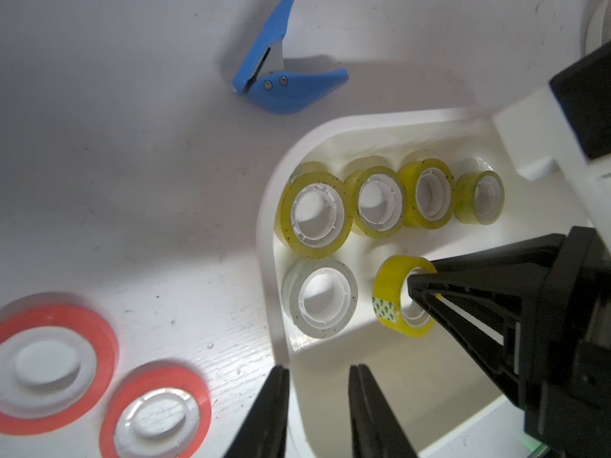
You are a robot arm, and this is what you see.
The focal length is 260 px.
* **depth at the point at [591, 59]:** 7.5 centimetres
* **the point at [366, 223] distance from lens:** 16.5 centimetres
* **real distance the point at [576, 99] to the point at [591, 59]:** 1.1 centimetres
